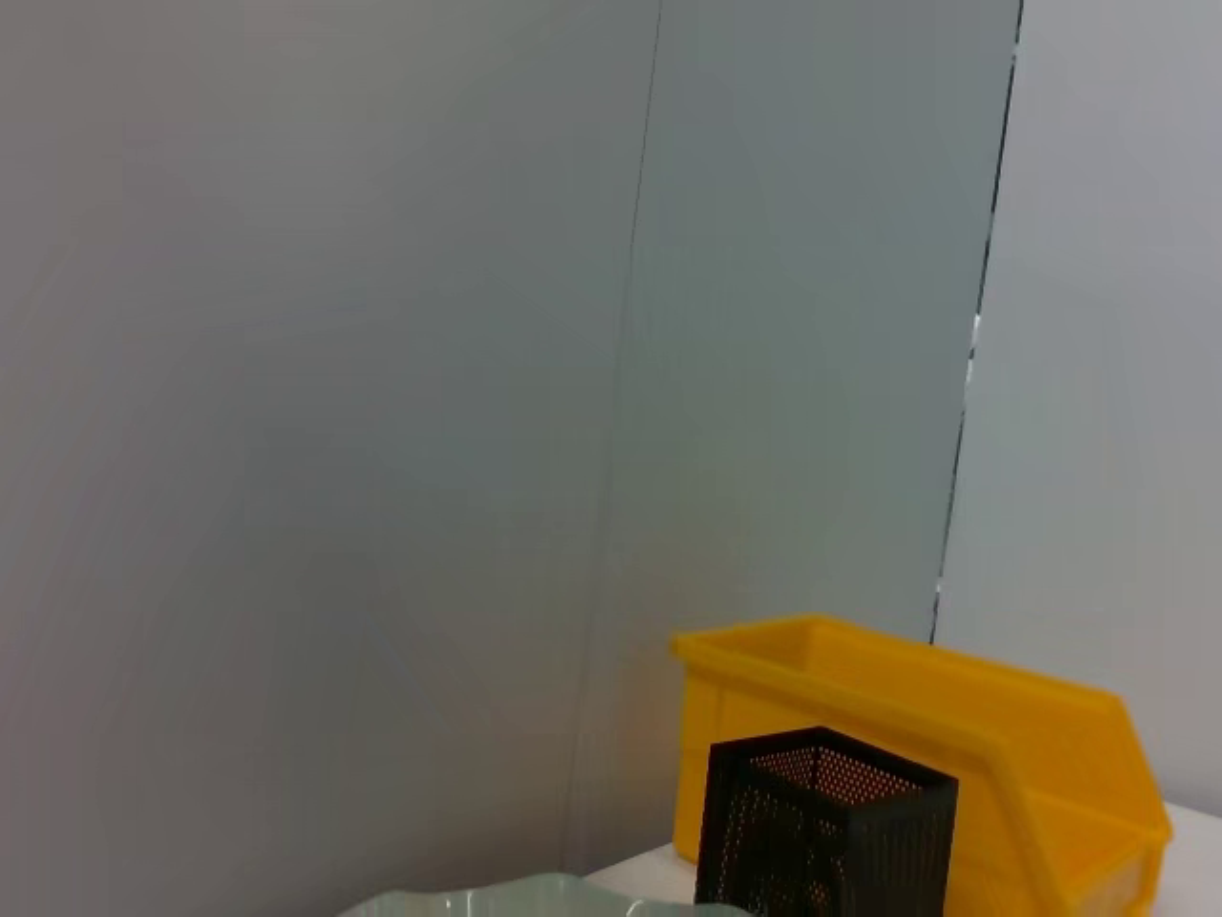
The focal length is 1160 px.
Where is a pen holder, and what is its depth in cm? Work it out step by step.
Position in the image: (821, 822)
Endpoints: (704, 813), (953, 838)
Size in pixels = √((953 − 704)² + (838 − 813)²) = 250 px
Actual size ≈ 9.6 cm
Depth = focal length × actual size ÷ size in pixels = 1160 × 9.6 ÷ 250 = 44.5 cm
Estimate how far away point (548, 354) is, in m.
0.58
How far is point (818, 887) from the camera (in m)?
0.43
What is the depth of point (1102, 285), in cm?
85.9
